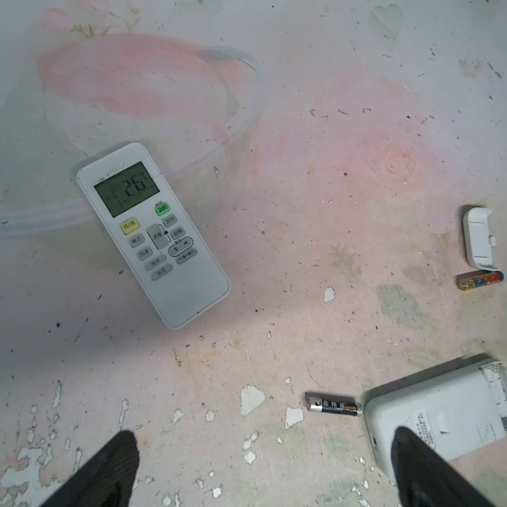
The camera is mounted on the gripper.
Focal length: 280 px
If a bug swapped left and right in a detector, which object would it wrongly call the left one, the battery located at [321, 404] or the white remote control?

the battery

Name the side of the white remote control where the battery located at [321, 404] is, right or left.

right

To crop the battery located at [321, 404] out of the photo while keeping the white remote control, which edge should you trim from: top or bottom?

bottom

